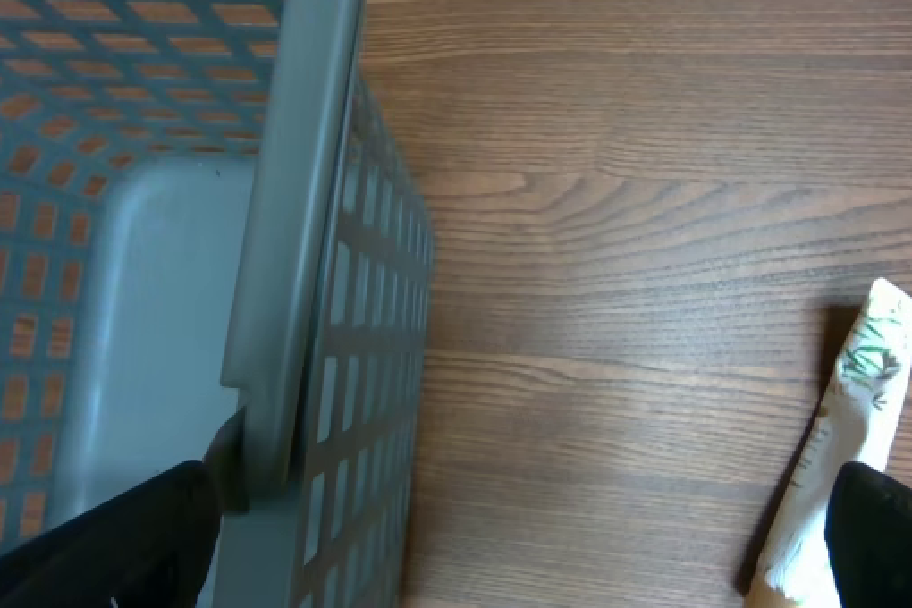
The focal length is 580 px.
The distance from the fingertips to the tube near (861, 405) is 30.3 centimetres.
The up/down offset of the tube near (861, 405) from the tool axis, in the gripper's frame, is 12.8 centimetres down.
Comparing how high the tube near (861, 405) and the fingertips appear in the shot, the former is higher.
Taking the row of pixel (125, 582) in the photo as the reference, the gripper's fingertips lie above it.
